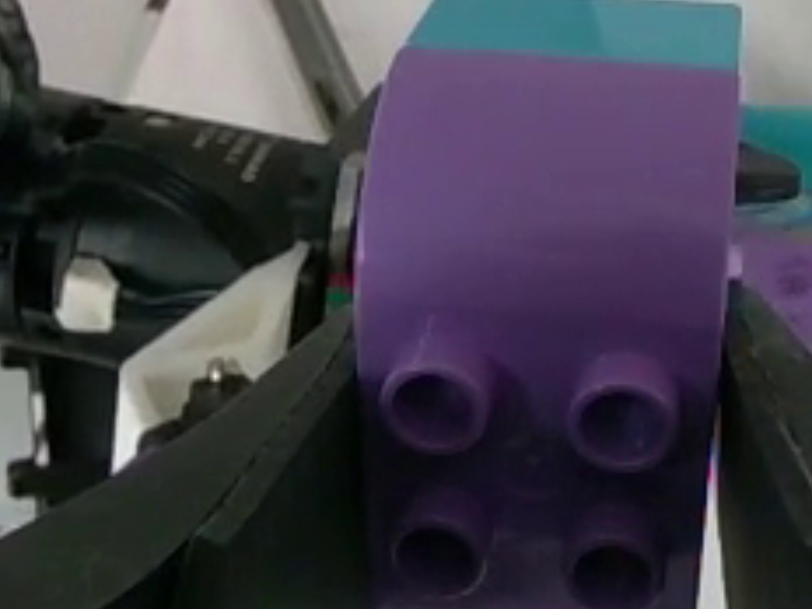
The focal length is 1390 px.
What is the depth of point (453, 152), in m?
0.120
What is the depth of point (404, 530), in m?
0.122
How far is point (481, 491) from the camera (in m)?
0.124
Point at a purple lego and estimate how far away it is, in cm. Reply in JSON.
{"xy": [544, 194], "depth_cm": 11.8}
